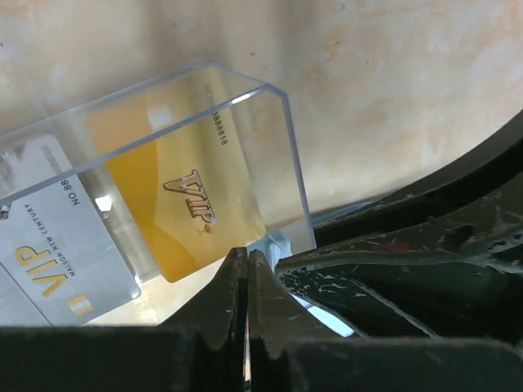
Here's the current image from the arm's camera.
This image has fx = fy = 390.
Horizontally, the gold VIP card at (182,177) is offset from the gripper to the left.
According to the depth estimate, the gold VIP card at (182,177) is 16 cm from the camera.
